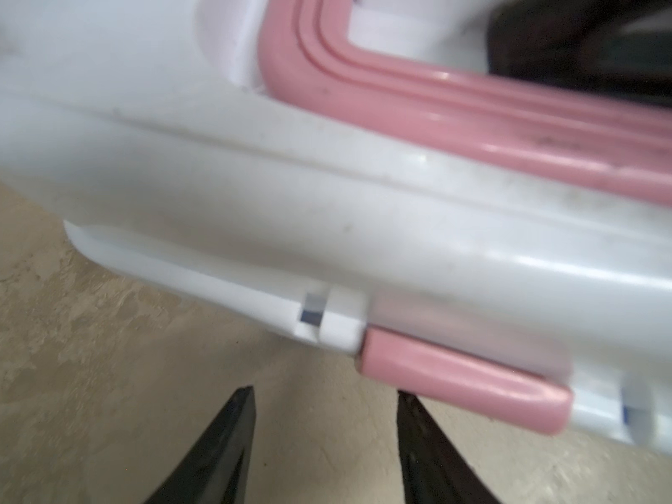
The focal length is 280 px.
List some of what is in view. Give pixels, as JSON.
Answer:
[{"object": "pink bar-shaped latch", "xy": [464, 393]}]

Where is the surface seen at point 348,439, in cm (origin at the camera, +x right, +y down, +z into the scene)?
(0.6, 8.5, 14.0)

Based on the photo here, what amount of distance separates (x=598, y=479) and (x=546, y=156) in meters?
0.162

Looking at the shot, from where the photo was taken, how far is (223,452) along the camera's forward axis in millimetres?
69

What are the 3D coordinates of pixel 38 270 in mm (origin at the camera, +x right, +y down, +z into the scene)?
(-186, 11, 168)

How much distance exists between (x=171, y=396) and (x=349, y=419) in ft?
0.304

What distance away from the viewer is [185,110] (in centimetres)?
4.7

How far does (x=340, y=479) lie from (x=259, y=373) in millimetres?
60

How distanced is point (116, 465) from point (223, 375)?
0.203ft

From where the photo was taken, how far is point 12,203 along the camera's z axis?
0.600 feet

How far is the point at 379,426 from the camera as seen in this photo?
142 mm

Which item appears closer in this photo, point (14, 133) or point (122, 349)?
point (14, 133)

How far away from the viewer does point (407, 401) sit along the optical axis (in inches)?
3.43

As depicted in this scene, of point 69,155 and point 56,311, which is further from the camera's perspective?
point 56,311

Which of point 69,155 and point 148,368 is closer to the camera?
point 69,155

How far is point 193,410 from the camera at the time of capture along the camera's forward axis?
0.473 feet

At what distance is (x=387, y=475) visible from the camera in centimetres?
13.6

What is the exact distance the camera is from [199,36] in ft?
0.171
